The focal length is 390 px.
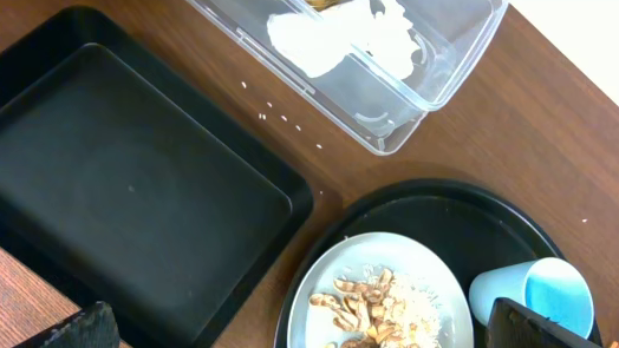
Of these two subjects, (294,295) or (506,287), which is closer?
(294,295)

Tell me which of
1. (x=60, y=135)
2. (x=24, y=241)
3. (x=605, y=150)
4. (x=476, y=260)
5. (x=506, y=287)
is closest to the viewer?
(x=24, y=241)

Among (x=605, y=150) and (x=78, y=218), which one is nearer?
(x=78, y=218)

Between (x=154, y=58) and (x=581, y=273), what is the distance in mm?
529

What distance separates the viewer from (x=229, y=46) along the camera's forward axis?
40.1 centimetres

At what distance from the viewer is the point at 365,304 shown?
0.35 m

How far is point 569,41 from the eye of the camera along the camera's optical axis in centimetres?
54.1

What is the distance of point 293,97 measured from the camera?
406mm

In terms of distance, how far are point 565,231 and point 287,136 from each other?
361 millimetres

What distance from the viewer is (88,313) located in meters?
0.08

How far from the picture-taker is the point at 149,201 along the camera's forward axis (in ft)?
1.09

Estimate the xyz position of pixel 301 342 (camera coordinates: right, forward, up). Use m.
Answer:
(-0.007, 0.328, -0.147)

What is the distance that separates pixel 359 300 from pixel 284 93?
220 millimetres

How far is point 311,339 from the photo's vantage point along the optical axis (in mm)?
332

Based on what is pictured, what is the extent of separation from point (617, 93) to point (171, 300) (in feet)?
2.11

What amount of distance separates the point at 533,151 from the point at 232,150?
37.8cm

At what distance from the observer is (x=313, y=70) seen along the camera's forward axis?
403 mm

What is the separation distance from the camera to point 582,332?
33.2cm

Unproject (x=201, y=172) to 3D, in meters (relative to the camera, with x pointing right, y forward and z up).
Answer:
(-0.100, 0.354, 0.001)

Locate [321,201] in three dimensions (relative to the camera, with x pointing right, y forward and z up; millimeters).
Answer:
(12, 383, -27)

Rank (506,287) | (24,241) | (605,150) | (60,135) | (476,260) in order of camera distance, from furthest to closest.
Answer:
(605,150), (476,260), (506,287), (60,135), (24,241)

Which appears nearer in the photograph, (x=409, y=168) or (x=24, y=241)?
(x=24, y=241)

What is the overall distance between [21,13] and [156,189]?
0.669ft
